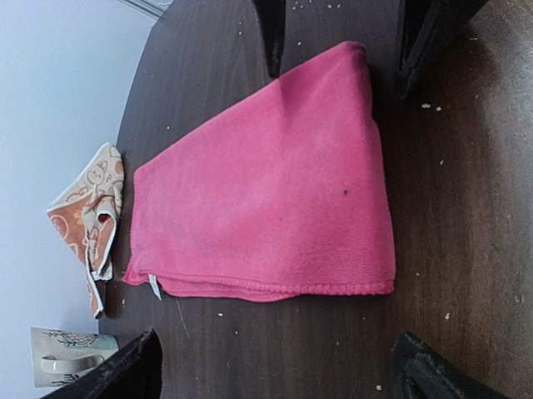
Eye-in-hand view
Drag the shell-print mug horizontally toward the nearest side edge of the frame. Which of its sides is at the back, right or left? right
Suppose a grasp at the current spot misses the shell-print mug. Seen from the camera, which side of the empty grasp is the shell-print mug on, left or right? left
